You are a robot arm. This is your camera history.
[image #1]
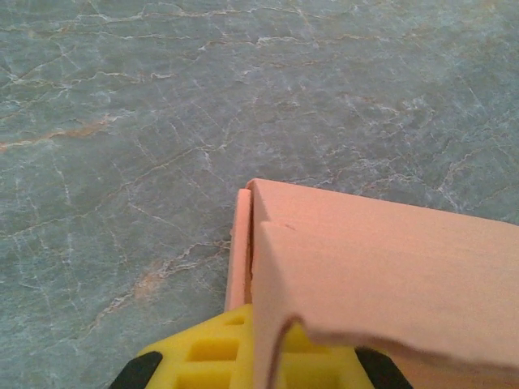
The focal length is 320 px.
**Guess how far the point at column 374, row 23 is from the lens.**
12.3 inches

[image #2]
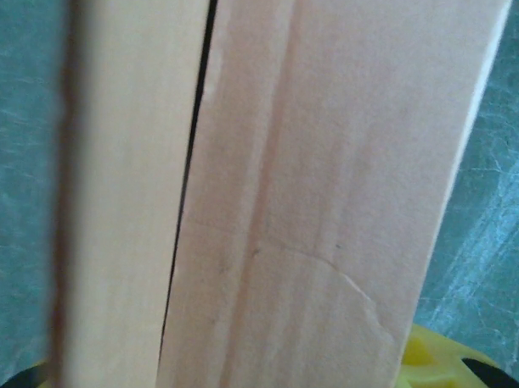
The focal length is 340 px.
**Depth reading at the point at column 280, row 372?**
2.1 inches

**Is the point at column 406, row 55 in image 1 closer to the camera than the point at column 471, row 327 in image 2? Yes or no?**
no

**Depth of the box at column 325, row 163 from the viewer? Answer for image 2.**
1.8 inches

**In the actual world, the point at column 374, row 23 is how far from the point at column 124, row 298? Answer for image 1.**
12.8 inches

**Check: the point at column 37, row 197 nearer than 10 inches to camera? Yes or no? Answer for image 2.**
yes

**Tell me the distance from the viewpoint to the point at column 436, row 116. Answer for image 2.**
1.8 inches

